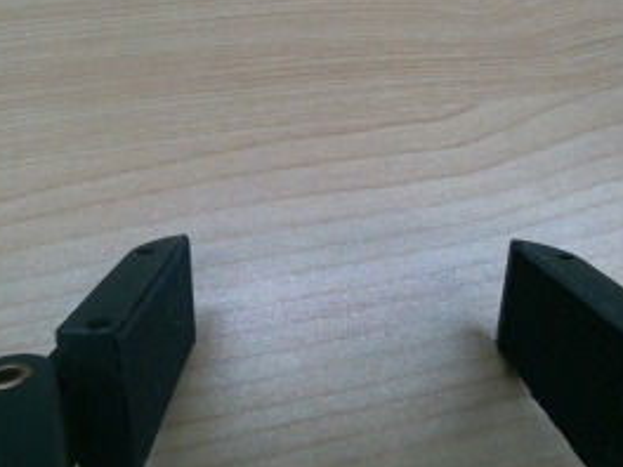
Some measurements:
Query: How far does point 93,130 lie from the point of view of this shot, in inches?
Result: About 5.3 inches.
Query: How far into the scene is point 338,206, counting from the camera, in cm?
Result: About 12.5 centimetres.
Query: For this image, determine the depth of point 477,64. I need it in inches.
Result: About 6.0 inches.
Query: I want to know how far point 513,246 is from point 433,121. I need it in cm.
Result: About 6.0 centimetres.
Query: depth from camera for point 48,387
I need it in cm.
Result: About 6.0 centimetres.
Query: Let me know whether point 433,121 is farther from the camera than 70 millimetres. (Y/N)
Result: Y.
